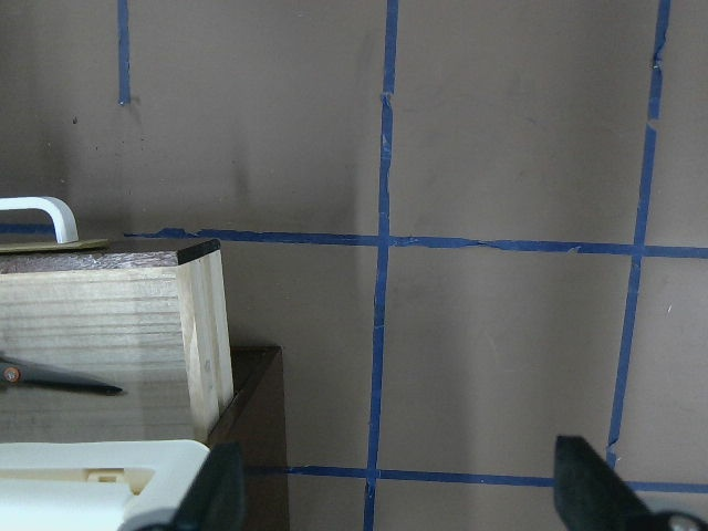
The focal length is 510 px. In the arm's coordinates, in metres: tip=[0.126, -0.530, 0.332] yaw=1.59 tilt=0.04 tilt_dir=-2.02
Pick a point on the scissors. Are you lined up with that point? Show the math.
Scissors: pixel (18, 373)
Where the gripper would land: (382, 292)
Offset right in the image: about -0.274 m
Offset up in the image: about -0.036 m
Image right, in the arm's axes = (cos(yaw), sin(yaw)) = (cos(1.59), sin(1.59)) = (-0.019, 1.000)
Image up, in the arm's axes = (-sin(yaw), cos(yaw)) = (-1.000, -0.019)
Move = offset right * image right + offset up * image up = -0.274 * (-0.019, 1.000) + (-0.036) * (-1.000, -0.019) = (0.041, -0.273) m
New position = tip + move = (0.126, -0.530) + (0.041, -0.273) = (0.167, -0.803) m
Length of the move = sqrt(0.041^2 + (-0.273)^2) = 0.276 m
Lined up (within 0.02 m)? 0.276 >= 0.02, so no
